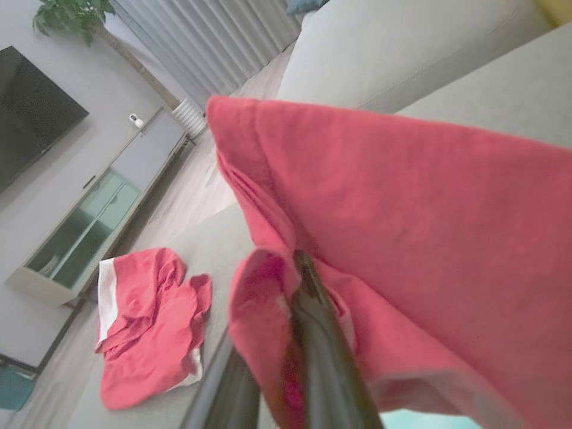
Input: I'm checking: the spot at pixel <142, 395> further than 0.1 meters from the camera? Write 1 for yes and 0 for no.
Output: 1
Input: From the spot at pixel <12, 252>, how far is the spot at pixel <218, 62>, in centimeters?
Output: Approximately 294.0 centimeters
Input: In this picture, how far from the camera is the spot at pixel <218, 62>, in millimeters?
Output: Approximately 3677 millimeters
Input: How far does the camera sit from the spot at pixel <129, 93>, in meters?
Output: Approximately 3.216 meters
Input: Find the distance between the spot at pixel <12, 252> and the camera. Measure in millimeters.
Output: Approximately 1878 millimeters
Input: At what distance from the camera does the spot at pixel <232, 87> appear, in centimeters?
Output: Approximately 384.9 centimeters
